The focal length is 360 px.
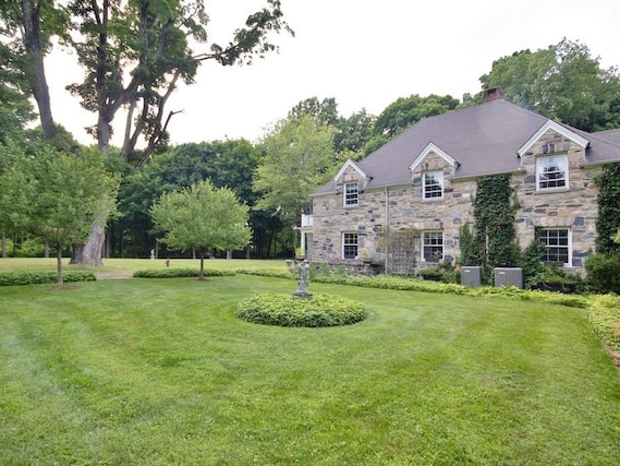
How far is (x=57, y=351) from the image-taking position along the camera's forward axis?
5733 millimetres

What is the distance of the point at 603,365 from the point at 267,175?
99.3 ft

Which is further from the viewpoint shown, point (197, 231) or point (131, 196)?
point (131, 196)

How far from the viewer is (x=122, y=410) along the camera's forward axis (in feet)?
12.6

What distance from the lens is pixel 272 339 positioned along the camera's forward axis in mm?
6727

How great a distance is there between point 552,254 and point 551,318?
264 inches

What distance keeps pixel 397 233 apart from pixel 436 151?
174 inches

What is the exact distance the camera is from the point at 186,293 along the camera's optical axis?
12279mm

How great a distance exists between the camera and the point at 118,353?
580cm

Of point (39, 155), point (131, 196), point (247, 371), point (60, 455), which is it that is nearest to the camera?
point (60, 455)

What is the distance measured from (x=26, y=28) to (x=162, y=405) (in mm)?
20149

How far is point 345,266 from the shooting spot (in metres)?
20.6

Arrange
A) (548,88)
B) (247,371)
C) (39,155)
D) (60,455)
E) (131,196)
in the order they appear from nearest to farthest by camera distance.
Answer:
(60,455), (247,371), (39,155), (548,88), (131,196)

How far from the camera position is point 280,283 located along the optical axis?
16.5 metres

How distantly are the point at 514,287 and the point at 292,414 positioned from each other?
482 inches

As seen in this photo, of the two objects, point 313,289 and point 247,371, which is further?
point 313,289

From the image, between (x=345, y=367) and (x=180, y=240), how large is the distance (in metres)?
11.9

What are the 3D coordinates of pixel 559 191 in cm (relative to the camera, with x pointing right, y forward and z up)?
(985, 1450, 164)

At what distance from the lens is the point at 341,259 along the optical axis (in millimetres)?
21370

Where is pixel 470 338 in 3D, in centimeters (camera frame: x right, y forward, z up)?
(311, 709, -206)

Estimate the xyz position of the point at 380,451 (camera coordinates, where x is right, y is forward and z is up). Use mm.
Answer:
(634, 3249, -1964)

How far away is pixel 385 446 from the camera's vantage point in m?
3.32

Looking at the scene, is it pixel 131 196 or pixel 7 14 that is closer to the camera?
pixel 7 14
